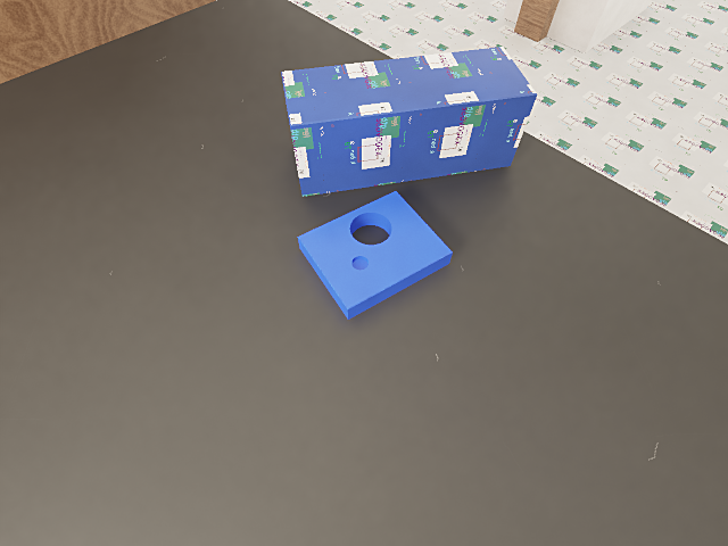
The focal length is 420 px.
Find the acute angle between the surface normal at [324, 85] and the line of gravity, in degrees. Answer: 0 deg
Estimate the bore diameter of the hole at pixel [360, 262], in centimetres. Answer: 1 centimetre
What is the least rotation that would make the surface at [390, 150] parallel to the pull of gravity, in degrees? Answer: 0 deg
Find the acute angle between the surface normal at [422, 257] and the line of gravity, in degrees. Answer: 0 deg
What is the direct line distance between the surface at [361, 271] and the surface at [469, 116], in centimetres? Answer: 12 centimetres
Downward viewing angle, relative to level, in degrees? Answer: 57 deg
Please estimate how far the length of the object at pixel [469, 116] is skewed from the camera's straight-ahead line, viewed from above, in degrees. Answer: 79 deg
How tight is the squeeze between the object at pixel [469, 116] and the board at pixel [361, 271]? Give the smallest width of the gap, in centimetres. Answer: 2 centimetres
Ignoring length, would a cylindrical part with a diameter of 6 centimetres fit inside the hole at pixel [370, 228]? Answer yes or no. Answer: No
